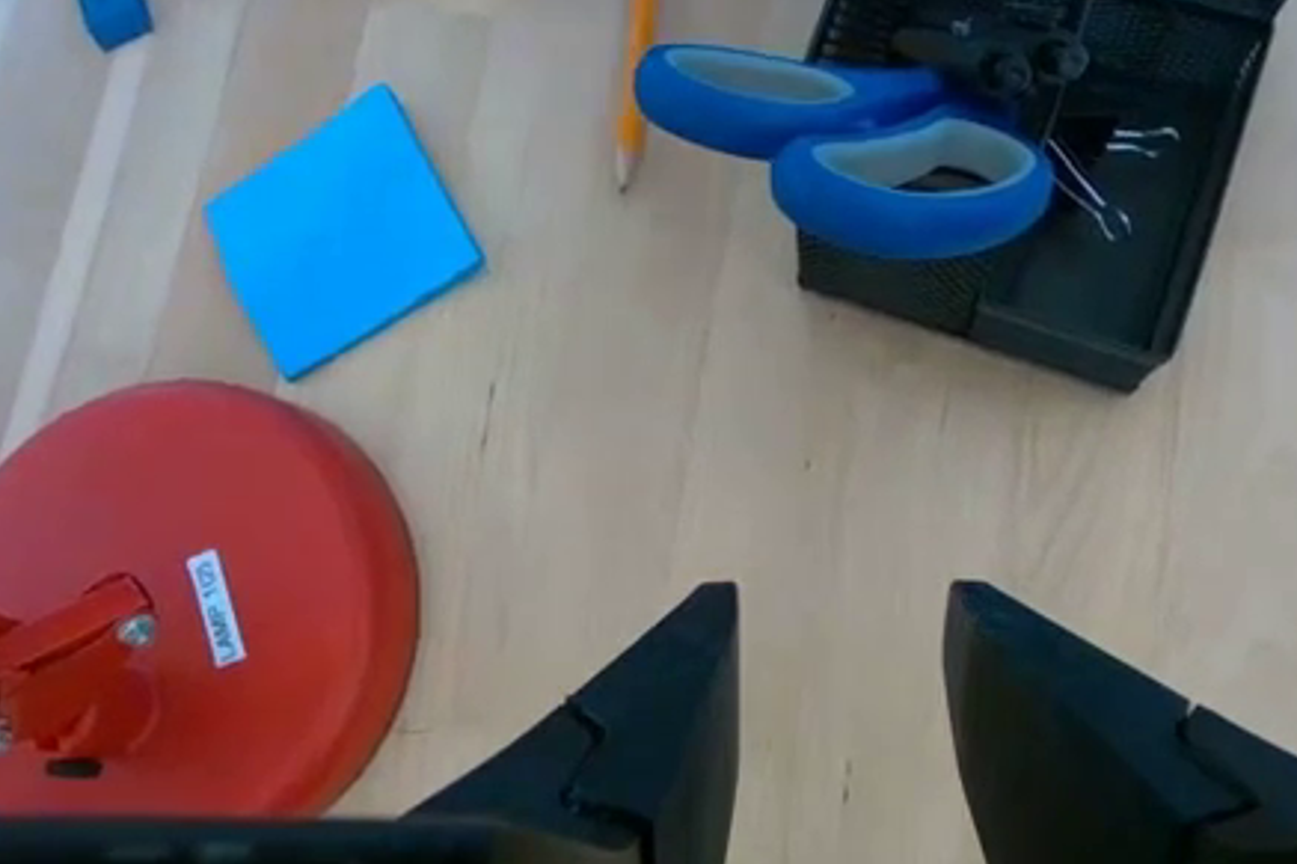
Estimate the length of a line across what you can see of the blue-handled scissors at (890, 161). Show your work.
True size ≈ 6.7 cm
Edges: (683, 139), (1052, 179)
Size in pixels = √((1052 − 683)² + (179 − 139)²) = 371 px
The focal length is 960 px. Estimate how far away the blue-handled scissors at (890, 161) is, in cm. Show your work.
Distance from the camera = focal length × true size / size in pixels = 960 × 6.7 / 371 = 17.3 cm
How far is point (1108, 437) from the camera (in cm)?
28.4
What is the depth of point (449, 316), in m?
0.316
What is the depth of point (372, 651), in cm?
27.7
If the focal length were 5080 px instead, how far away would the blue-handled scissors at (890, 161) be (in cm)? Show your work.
Distance from the camera = focal length × true size / size in pixels = 5080 × 6.7 / 371 = 91.7 cm
